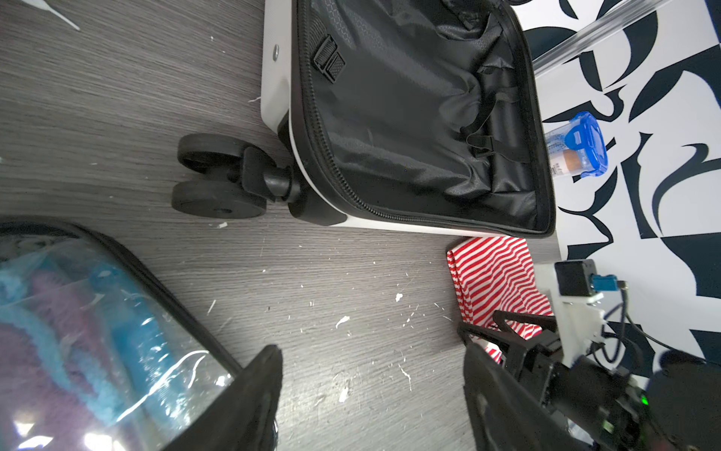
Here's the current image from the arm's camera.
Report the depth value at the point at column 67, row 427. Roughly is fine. Somewhere near 11 cm.
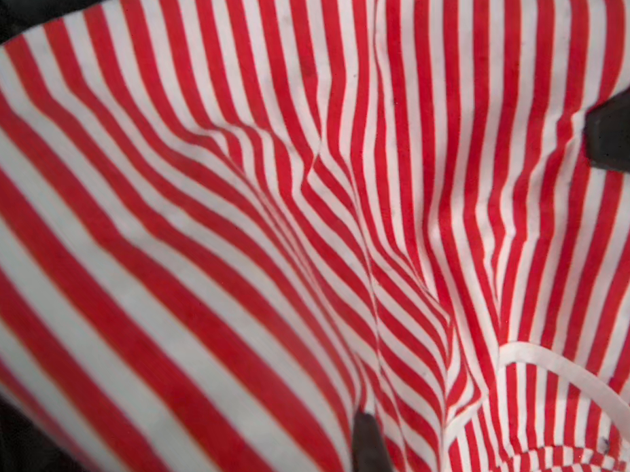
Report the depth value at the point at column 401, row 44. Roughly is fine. Somewhere near 15 cm.
